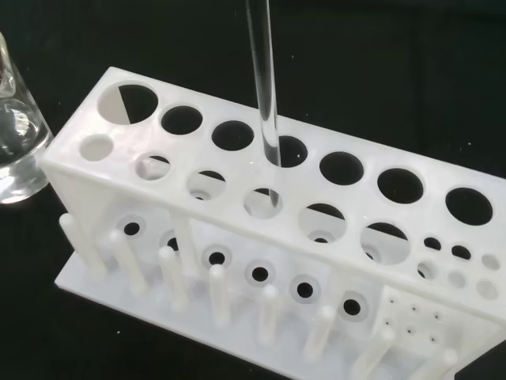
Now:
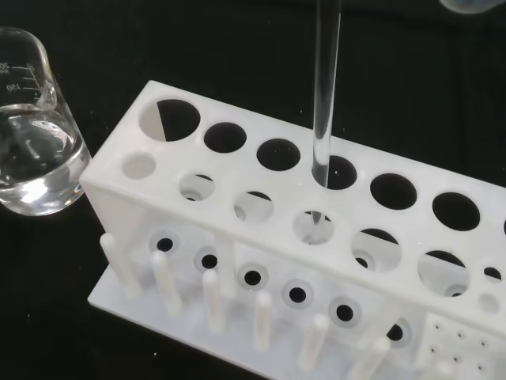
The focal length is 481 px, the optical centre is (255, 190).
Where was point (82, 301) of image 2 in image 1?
[49, 283]
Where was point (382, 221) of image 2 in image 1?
[329, 196]
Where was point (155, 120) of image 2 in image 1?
[116, 105]
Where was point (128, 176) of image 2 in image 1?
[85, 158]
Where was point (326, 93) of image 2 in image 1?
[265, 71]
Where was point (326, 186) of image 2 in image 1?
[279, 165]
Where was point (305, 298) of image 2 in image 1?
[267, 277]
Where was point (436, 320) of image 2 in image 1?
[391, 294]
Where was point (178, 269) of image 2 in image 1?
[143, 252]
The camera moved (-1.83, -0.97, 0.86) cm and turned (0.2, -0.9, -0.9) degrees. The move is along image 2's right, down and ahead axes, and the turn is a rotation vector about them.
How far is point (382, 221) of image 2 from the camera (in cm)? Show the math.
In image 1: (329, 196)
Lens distortion: small
Corrected for the turn = (329, 196) rotated by (-0.2, 0.9, 0.9) degrees = (337, 199)
Parallax in x = 337 - 382 = -45 px
Pixels from centre = 337 - 255 = 82 px
Depth = (focal length * move right - pixels from centre * move ahead) / parallax = (481 * (-1.83) - 82 * 0.86) / (-45) = (-880.23 - 70.52) / (-45) = -950.75 / (-45) = 21.1 cm
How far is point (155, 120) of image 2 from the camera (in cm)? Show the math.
In image 1: (116, 105)
Lens distortion: small
Corrected for the turn = (116, 105) rotated by (-0.2, 0.9, 0.9) degrees = (126, 105)
Parallax in x = 126 - 155 = -29 px
Pixels from centre = 126 - 255 = -129 px
Depth = (focal length * move right - pixels from centre * move ahead) / parallax = (481 * (-1.83) - (-129) * 0.86) / (-29) = (-880.23 - (-110.94)) / (-29) = -769.29 / (-29) = 26.5 cm
